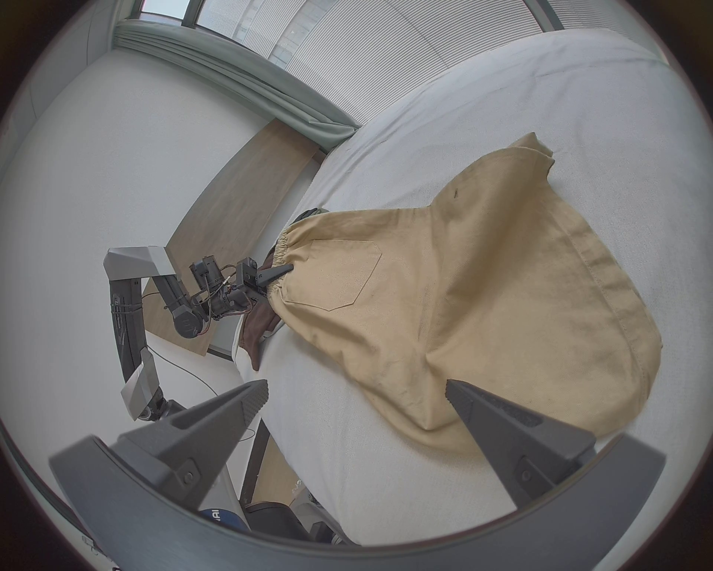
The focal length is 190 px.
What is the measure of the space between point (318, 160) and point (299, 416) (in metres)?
1.499

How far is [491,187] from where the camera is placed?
4.42 inches

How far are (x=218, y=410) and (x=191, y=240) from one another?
1.047 metres

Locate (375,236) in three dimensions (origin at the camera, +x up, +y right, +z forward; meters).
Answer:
(0.069, 0.027, 0.261)

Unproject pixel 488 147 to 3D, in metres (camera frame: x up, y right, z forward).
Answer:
(0.202, 0.193, 0.207)

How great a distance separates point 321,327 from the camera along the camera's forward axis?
24.3cm

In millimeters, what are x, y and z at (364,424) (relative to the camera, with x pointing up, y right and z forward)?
(-146, 9, 177)

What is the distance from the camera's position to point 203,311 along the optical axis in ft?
1.009

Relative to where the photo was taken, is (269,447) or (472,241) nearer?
(472,241)

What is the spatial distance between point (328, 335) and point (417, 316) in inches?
4.49

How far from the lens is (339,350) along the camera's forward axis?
0.214 m

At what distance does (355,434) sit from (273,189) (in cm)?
121.2

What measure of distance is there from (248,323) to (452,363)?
566 mm

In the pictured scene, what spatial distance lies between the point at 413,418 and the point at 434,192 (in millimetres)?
281

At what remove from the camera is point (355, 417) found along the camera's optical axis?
190mm

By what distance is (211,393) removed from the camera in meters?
0.762

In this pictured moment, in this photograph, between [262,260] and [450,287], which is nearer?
[450,287]

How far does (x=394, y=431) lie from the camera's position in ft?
0.501

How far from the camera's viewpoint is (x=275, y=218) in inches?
40.63

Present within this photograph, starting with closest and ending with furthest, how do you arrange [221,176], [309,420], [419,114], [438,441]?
[438,441], [309,420], [419,114], [221,176]

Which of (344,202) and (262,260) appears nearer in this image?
(344,202)

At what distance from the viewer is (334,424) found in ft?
0.668

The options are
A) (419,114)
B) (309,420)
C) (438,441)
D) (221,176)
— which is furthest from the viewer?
(221,176)
